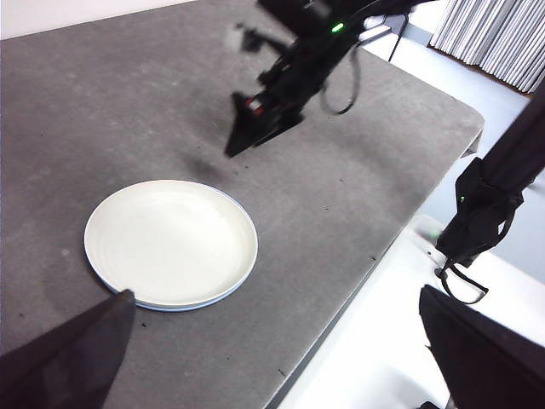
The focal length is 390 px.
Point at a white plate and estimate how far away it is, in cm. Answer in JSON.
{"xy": [174, 242], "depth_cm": 50.5}
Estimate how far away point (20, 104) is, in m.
0.62
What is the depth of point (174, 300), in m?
0.45
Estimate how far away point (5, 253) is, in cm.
44.7
